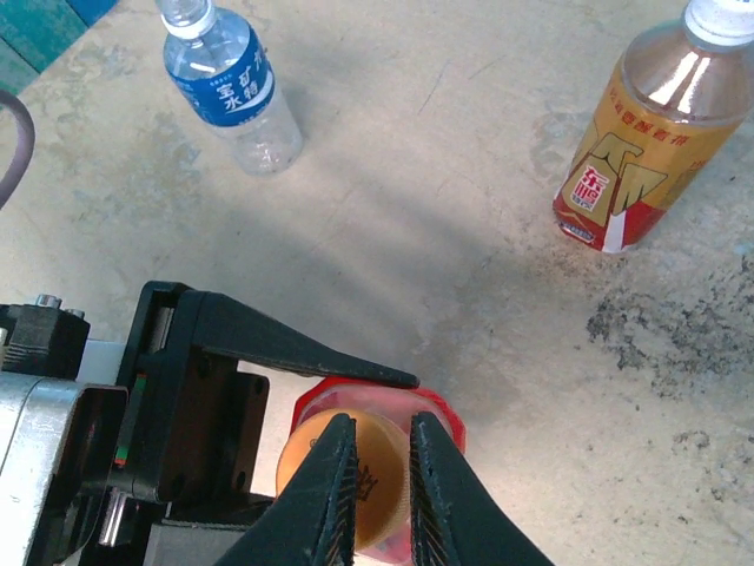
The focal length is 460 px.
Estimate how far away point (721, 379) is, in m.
0.297
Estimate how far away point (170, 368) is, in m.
0.150
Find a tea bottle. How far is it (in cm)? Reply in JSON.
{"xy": [647, 142], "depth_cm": 22.8}
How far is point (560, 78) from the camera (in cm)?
39.3
